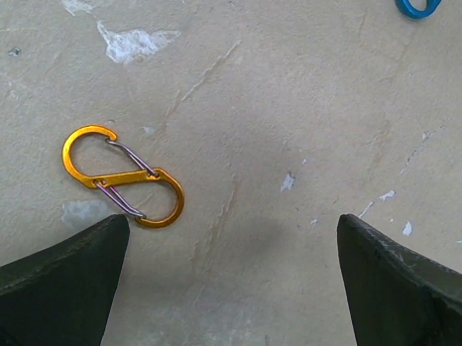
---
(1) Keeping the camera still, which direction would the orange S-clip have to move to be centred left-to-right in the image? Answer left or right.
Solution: right
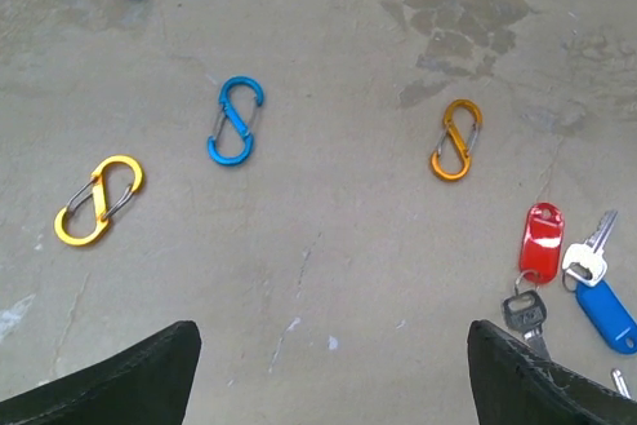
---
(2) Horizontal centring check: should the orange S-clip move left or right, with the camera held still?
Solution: left
